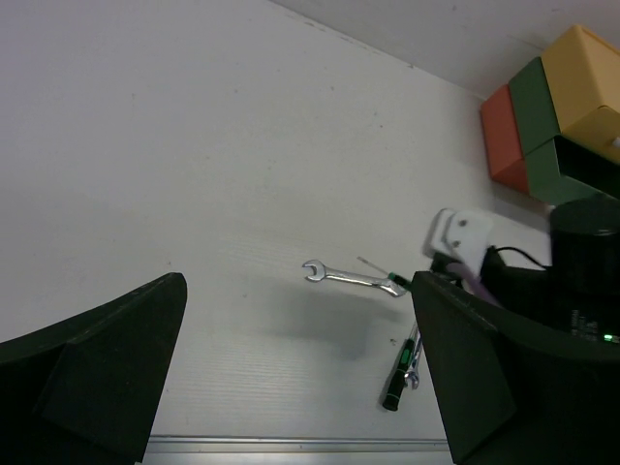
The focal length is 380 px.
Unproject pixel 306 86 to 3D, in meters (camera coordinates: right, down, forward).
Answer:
(-0.010, -0.244, 0.611)

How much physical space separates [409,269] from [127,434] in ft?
1.593

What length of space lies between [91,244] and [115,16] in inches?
13.16

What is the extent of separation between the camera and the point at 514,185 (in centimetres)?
72.6

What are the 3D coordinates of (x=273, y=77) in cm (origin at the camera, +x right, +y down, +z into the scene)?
(-6.1, -24.9, 58.8)

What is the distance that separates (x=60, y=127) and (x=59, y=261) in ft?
0.522

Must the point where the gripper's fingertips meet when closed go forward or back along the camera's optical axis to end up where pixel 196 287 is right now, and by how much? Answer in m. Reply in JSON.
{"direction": "forward", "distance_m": 0.266}

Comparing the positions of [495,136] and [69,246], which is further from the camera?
[495,136]

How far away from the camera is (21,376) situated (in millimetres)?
67

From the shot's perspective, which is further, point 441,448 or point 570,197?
point 570,197

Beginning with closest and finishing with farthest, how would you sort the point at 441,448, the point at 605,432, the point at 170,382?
the point at 605,432, the point at 170,382, the point at 441,448

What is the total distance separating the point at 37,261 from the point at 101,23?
1.098ft

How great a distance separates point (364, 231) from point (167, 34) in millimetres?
398

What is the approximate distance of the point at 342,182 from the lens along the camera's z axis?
0.562m

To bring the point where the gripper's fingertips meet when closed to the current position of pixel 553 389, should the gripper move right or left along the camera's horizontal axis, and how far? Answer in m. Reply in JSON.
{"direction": "right", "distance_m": 0.046}

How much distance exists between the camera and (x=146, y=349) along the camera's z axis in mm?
116

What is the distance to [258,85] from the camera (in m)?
0.568

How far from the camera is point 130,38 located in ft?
1.660

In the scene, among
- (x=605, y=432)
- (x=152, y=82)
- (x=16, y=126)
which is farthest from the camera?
(x=152, y=82)

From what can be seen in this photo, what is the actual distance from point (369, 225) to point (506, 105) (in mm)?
420

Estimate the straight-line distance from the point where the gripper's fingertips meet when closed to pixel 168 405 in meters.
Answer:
0.289

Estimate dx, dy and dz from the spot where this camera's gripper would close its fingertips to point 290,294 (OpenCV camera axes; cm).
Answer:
(-2.1, 5.3, 30.9)

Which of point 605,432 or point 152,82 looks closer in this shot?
point 605,432

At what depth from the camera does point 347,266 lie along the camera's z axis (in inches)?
19.99

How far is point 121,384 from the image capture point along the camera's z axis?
0.332 ft

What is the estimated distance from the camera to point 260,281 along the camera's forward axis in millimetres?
449

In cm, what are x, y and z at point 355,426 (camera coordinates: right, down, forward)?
(4.8, 21.5, 42.7)
